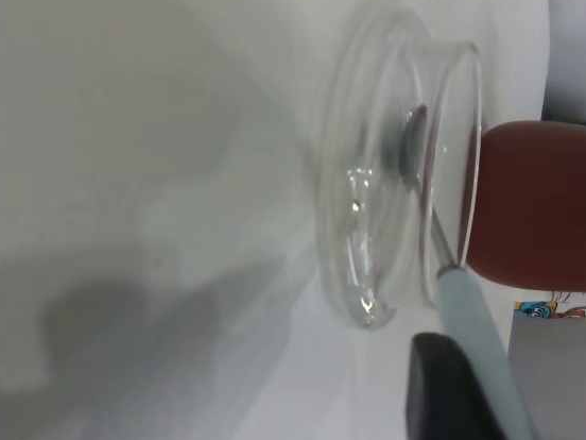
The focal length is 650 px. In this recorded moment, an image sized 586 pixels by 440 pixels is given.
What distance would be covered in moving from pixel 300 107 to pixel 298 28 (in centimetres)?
1.8

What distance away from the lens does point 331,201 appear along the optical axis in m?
0.18

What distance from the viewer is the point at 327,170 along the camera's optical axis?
0.18 m

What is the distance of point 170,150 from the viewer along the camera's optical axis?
0.11 metres

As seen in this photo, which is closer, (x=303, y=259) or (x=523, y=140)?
(x=303, y=259)

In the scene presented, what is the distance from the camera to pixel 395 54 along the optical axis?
0.22m

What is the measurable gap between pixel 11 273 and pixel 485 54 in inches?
13.74

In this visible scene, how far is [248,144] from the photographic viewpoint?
0.14m

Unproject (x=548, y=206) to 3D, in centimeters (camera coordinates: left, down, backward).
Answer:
(-12.4, -0.6, -32.1)

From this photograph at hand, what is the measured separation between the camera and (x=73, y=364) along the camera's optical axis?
97 mm

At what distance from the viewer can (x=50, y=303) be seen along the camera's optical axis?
91 millimetres

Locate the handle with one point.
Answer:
(474, 331)

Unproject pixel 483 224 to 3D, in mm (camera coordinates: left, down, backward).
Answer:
(-98, 3, -337)

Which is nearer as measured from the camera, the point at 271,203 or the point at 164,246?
the point at 164,246

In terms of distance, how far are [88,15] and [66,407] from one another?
5.6 centimetres

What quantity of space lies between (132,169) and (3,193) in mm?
24

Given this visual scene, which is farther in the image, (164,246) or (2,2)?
(164,246)

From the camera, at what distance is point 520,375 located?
5.391ft
